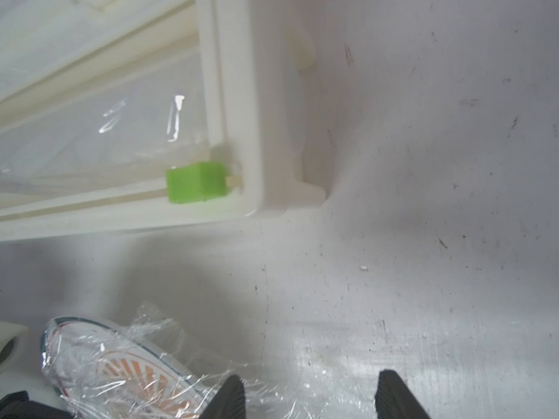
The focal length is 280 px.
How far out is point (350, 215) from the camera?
6.14 inches

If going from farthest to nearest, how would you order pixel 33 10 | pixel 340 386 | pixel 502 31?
pixel 340 386 > pixel 502 31 > pixel 33 10

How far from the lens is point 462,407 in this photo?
0.135 metres

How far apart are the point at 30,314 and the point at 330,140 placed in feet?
1.152

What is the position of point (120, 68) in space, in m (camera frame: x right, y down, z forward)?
(-0.065, -0.053, 0.114)

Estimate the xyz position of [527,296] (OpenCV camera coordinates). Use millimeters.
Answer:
(114, 38, 124)

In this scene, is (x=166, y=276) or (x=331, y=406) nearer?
(x=331, y=406)

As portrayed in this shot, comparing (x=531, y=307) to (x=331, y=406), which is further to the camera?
(x=331, y=406)

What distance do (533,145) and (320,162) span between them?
9.7cm

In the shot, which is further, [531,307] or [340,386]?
[340,386]

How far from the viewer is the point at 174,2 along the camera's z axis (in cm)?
9.4

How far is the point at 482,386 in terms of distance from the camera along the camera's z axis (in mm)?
132

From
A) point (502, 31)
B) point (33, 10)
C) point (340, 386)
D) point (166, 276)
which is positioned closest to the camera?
point (33, 10)

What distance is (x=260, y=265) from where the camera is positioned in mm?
176

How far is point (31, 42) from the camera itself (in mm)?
110

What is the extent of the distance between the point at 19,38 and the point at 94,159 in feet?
0.167

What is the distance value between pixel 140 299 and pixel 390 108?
21.6 centimetres

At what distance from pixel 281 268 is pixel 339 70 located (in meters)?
0.112

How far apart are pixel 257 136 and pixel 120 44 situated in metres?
0.064

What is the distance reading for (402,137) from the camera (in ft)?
0.476

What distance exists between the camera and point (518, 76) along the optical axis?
0.418 feet

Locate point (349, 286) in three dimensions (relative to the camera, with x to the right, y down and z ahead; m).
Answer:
(0.040, 0.042, 0.156)

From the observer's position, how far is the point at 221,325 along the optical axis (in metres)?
0.189
